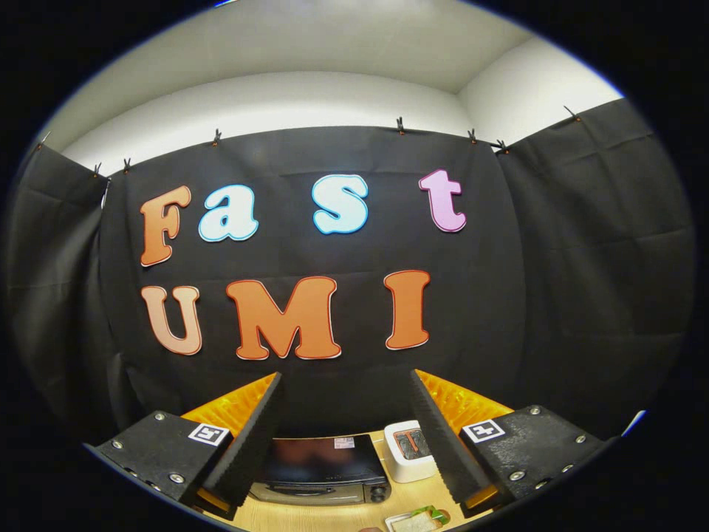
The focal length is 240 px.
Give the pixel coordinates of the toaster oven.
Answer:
[322,469]

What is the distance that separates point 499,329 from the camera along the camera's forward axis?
78.2 centimetres

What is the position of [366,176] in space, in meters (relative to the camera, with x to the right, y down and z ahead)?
(0.045, -0.362, 0.796)

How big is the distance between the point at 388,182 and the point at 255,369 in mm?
852

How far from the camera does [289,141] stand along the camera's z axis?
31.14 inches

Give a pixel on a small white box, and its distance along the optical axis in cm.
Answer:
[408,453], 39.3 cm

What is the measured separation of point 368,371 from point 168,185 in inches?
43.39

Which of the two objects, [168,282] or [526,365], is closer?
[168,282]

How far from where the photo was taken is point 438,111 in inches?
42.39

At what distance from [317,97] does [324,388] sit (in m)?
1.513

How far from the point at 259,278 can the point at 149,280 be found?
0.465 meters

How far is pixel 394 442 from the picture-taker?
1.454 feet

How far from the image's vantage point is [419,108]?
1.055 m

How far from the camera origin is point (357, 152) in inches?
32.09

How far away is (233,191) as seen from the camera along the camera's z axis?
731 mm

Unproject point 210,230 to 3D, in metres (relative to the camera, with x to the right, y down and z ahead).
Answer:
(-0.478, -0.140, 0.697)

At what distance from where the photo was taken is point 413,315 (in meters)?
0.744

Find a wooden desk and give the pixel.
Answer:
(338, 514)

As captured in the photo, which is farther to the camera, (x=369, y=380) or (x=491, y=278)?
(x=491, y=278)

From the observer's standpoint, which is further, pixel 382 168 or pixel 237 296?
pixel 382 168
